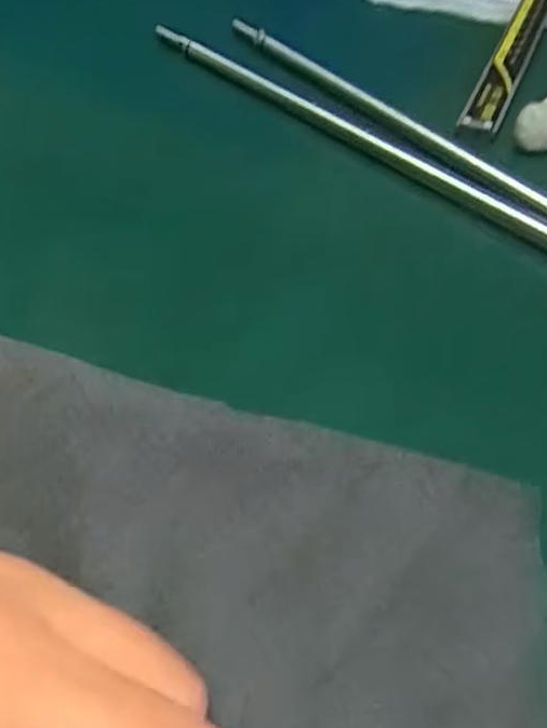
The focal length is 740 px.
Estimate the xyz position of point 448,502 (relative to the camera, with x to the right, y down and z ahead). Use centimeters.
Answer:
(4.3, 3.4, 18.1)

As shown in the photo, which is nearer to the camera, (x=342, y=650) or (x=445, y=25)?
(x=342, y=650)

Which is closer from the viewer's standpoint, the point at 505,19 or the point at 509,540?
the point at 509,540

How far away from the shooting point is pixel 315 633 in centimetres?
16.0

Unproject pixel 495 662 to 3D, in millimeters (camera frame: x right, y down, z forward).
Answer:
(48, 65, 157)

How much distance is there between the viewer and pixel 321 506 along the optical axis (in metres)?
0.179

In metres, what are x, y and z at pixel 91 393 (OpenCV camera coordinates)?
(-0.046, 0.008, 0.188)

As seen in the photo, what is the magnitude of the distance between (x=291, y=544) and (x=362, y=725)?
0.042 metres

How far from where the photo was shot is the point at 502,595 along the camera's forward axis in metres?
0.167

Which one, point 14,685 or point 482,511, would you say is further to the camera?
point 482,511

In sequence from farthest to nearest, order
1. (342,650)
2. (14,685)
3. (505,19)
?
(505,19) → (342,650) → (14,685)

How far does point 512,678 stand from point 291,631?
48mm

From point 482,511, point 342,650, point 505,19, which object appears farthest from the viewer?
point 505,19

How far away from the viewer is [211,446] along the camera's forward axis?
7.13 inches

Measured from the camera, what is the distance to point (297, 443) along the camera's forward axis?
0.184m

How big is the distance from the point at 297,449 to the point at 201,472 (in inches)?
0.97

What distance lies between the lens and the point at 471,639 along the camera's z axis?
0.161 m

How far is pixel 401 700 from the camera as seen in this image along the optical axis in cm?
15.2

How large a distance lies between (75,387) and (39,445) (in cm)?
1.7

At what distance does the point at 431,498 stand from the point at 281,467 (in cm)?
3.8

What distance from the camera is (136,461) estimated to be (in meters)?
0.178

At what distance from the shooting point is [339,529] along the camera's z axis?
0.176 meters
